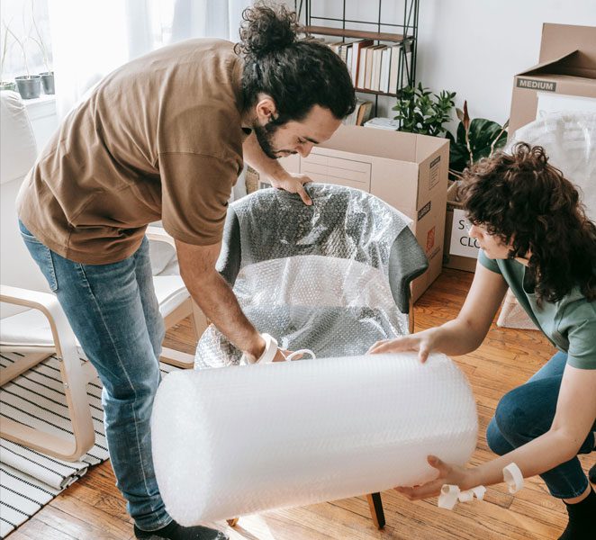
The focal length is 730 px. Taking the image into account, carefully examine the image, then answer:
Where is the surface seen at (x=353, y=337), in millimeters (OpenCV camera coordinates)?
(142, 174, 1870)

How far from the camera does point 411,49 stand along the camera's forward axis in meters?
3.21

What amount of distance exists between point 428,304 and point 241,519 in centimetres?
120

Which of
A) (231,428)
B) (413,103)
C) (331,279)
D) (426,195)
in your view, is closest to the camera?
(231,428)

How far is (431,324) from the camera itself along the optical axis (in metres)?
2.53

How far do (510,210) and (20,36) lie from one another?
1934 millimetres

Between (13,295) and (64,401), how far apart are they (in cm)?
50

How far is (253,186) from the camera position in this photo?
3043mm

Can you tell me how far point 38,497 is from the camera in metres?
1.82

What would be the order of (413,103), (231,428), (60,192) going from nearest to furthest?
(231,428) < (60,192) < (413,103)

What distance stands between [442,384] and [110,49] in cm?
170

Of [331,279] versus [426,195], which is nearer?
[331,279]

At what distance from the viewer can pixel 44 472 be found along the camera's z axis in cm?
188

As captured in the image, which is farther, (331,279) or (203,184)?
(331,279)

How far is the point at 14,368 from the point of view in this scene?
89.2 inches

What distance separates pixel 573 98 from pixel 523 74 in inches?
7.5

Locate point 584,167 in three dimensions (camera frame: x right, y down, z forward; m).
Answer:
(0.88, -0.31, 2.24)

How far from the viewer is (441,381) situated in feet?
3.96

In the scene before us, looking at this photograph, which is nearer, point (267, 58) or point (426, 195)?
point (267, 58)

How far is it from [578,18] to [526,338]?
137 centimetres

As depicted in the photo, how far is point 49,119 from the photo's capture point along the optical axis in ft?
8.37

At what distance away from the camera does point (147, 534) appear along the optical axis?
5.41ft

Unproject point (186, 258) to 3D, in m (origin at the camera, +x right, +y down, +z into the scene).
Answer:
(-0.20, -0.02, 1.33)
